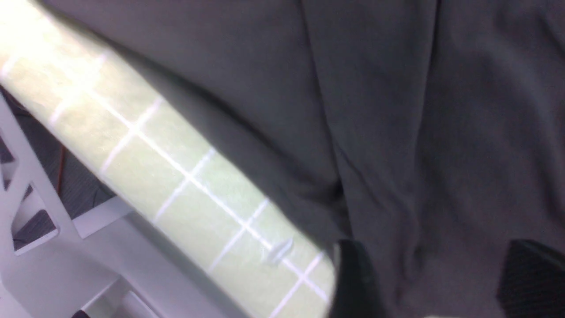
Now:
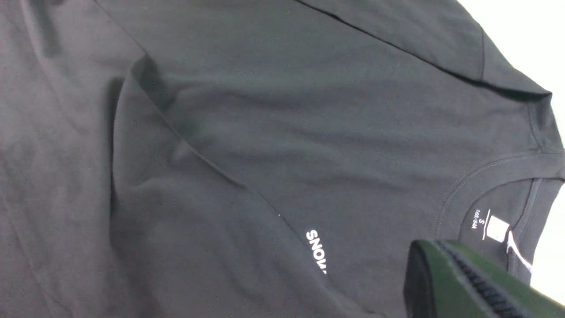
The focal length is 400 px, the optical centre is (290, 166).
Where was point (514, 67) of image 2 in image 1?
out of view
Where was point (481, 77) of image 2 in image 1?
out of view
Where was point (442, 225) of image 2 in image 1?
out of view
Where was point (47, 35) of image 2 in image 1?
out of view
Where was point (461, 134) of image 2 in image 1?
out of view
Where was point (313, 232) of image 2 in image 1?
out of view
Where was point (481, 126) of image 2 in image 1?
out of view
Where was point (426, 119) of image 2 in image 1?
out of view
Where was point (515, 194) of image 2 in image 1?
out of view
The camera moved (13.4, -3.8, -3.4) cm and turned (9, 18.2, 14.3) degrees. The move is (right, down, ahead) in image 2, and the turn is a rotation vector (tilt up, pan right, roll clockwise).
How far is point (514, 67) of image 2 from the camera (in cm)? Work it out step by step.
In image 1: out of view, so can't triangulate
Estimated depth ≈ 44.1 cm
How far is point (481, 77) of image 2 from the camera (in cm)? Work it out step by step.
In image 1: out of view, so can't triangulate
Estimated depth ≈ 41.1 cm
